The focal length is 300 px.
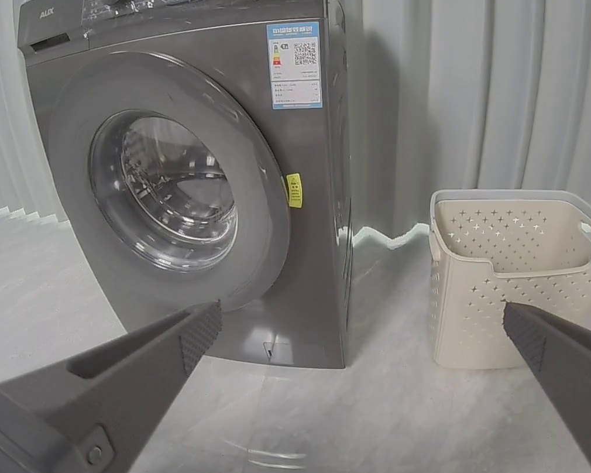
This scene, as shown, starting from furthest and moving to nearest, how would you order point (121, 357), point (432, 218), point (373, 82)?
point (373, 82)
point (432, 218)
point (121, 357)

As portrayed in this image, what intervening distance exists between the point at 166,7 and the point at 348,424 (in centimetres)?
80.2

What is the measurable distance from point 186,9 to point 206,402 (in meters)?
0.770

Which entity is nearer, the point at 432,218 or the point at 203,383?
the point at 432,218

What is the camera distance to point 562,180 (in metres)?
0.841

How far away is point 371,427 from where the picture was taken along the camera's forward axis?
1.964ft

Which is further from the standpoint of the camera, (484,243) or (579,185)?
(579,185)

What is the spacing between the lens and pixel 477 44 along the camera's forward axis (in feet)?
2.193

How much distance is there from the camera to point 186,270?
616mm

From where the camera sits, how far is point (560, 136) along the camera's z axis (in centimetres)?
75.6

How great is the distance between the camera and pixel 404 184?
3.191 feet

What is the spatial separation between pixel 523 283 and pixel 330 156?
1.369 feet

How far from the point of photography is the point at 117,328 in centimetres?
89.4

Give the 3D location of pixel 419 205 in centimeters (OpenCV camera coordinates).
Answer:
(45.1, -10.0, 105.1)

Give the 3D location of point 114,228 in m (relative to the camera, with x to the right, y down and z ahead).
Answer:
(-0.376, -0.001, 0.607)

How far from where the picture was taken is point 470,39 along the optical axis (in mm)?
669

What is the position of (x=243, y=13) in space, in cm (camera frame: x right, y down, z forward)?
(-7.7, -26.8, 31.2)

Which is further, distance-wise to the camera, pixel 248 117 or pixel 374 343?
pixel 374 343

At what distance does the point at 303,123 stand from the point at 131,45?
285 millimetres

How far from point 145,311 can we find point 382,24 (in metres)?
0.998

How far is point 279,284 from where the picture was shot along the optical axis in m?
0.571

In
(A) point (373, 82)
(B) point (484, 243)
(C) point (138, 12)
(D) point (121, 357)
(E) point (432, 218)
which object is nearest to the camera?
(D) point (121, 357)

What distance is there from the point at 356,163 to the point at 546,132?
2.254ft
